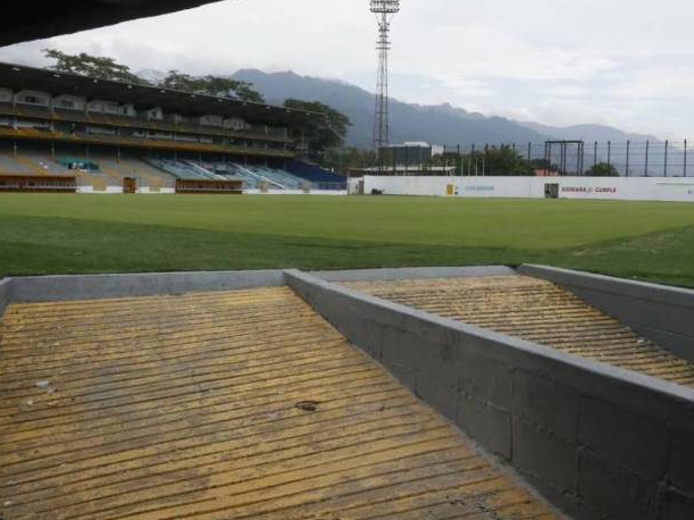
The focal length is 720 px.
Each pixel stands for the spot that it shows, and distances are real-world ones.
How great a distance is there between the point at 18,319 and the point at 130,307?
139 centimetres

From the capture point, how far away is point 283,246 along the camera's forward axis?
16601 millimetres

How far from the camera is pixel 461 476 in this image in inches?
257

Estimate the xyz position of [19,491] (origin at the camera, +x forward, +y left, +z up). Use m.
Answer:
(5.67, 2.59, -1.83)

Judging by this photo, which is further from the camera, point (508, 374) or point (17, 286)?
point (17, 286)

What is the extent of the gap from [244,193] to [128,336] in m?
63.1

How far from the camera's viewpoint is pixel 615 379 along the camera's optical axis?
5.43 meters

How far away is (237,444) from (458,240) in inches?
554

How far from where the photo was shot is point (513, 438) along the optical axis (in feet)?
21.4

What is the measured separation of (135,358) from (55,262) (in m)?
4.43

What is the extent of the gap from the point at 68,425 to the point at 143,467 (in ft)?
3.37

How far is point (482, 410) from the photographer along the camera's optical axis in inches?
272

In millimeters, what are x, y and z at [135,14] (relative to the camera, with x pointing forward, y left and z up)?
(4826, 1452, 1690)

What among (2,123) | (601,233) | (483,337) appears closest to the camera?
(483,337)

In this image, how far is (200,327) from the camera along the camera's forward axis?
9.08 meters

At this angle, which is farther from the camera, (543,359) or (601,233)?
(601,233)

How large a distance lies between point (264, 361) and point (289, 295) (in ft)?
7.50

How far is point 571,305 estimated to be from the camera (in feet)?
38.3

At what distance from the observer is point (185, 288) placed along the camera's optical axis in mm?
10311

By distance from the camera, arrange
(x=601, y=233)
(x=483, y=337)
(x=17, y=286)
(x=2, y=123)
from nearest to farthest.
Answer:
1. (x=483, y=337)
2. (x=17, y=286)
3. (x=601, y=233)
4. (x=2, y=123)

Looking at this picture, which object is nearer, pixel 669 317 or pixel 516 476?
pixel 516 476

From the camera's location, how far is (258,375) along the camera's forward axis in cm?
806

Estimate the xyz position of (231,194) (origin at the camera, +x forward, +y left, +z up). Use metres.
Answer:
(65.94, 10.74, 6.05)
